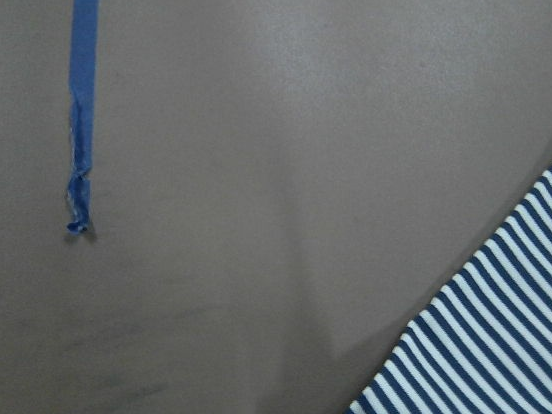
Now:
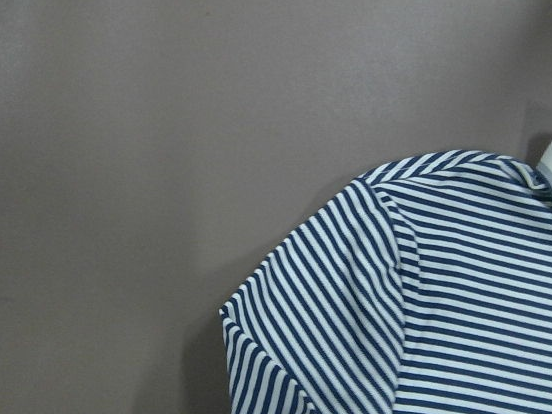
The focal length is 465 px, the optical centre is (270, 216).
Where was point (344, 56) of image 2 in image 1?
out of view
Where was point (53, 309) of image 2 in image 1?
[267, 311]
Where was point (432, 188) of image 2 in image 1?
out of view
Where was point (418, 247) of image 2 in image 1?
out of view
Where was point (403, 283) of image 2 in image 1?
out of view
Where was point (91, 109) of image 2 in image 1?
[261, 58]
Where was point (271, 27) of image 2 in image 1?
out of view
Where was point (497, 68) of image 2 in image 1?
out of view
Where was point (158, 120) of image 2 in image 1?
[343, 59]
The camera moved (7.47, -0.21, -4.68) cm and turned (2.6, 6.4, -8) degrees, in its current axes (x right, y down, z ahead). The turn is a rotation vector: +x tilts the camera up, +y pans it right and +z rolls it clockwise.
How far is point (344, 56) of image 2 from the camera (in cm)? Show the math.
Match in image 1: out of view, so can't triangulate
Depth by eye ≈ 27.1 cm
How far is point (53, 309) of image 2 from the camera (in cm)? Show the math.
Match in image 1: (267, 311)
Lens distortion: small
Corrected for the turn = (267, 311) rotated by (-2.6, -6.4, 8) degrees = (200, 329)
Shift in x = 200 − 53 = 147 px
Pixels from centre = 200 − 270 = -70 px
Depth = (focal length × move right − pixels from centre × move ahead) / shift = (465 × 7.47 − (-70) × (-4.68)) / 147 = (3473.55 − 327.6) / 147 = 3145.95 / 147 = 21.4 cm
